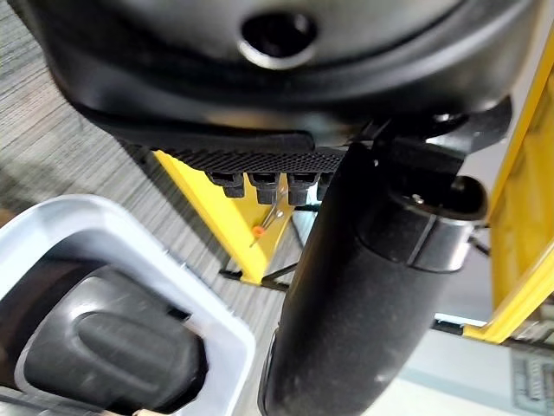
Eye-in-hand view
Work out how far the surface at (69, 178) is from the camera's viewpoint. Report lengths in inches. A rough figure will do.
23
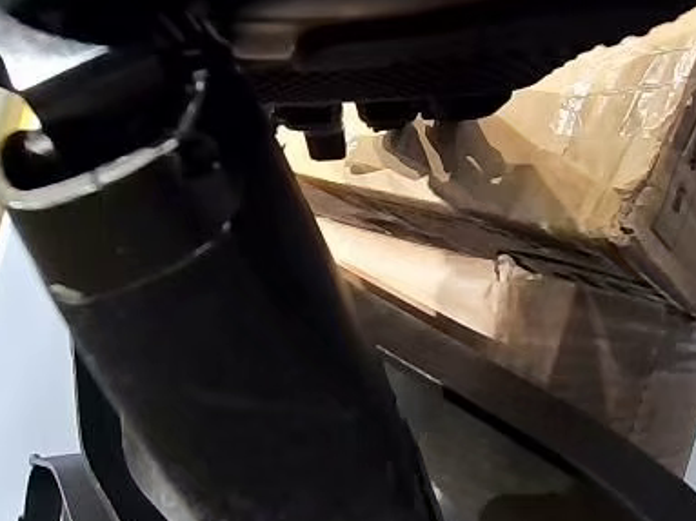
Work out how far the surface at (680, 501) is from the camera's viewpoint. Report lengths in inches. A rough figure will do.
5
